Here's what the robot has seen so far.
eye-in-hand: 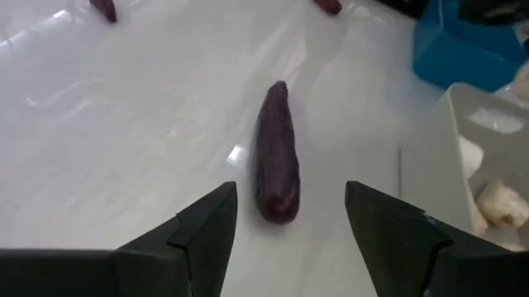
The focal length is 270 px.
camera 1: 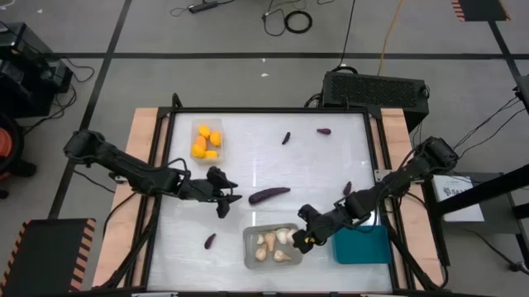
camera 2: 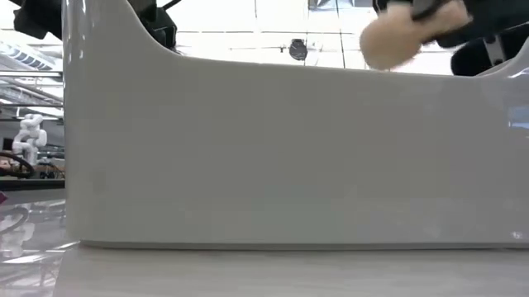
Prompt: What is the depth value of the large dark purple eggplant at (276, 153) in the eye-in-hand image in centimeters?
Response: around 20.7 cm

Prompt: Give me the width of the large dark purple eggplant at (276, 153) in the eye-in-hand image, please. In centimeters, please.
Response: around 3.2 cm

